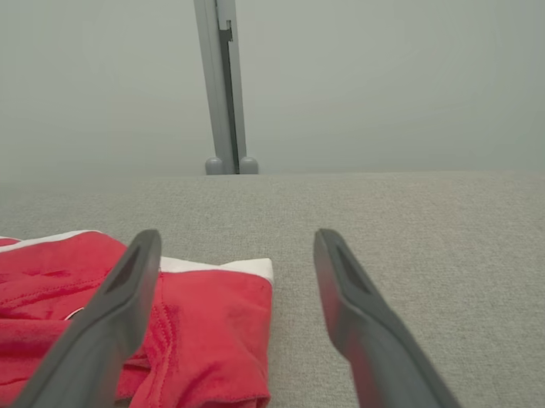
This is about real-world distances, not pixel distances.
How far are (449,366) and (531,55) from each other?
2.065 feet

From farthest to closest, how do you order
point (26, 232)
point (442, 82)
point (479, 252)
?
point (442, 82), point (26, 232), point (479, 252)

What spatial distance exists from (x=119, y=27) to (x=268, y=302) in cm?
63.6

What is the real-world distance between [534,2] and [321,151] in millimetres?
404

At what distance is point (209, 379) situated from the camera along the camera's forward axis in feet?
0.56

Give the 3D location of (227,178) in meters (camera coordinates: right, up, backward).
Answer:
(-0.057, 0.031, -0.475)

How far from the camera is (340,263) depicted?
0.311ft

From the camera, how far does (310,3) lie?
63.7 cm

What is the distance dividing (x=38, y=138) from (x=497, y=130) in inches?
36.48

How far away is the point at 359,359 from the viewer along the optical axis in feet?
0.25

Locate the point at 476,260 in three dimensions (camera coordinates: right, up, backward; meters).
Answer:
(0.159, -0.045, -0.318)

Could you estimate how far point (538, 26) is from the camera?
25.15 inches

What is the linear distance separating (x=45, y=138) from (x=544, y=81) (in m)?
0.97

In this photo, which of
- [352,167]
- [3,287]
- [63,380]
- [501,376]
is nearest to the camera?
[63,380]

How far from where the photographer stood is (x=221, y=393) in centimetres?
16.8

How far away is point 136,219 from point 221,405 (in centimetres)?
24.7

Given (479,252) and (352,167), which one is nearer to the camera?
(479,252)

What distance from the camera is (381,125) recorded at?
2.450 ft

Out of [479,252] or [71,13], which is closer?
[479,252]

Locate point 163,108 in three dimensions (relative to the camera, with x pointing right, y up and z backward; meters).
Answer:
(-0.220, 0.191, -0.749)

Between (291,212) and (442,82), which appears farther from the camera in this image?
(442,82)

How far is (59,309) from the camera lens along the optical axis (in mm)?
220

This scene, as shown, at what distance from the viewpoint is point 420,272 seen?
0.31 meters
